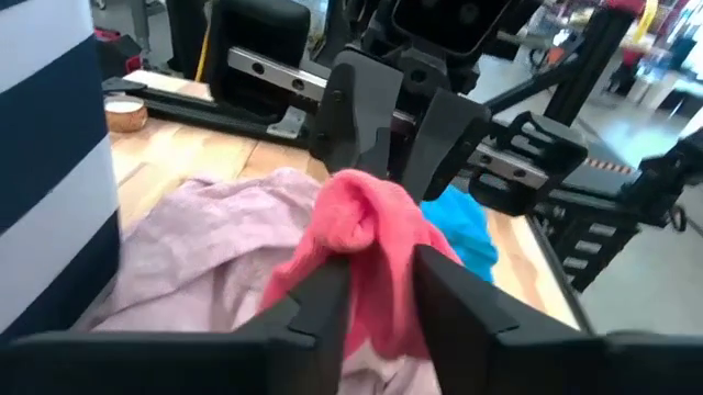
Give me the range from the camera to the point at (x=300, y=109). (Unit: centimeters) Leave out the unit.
18.2
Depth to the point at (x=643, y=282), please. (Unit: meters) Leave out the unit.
1.705
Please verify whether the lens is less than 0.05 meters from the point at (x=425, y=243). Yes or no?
No
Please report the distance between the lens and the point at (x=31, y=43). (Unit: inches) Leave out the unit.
6.7
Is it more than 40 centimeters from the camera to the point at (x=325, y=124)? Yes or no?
No
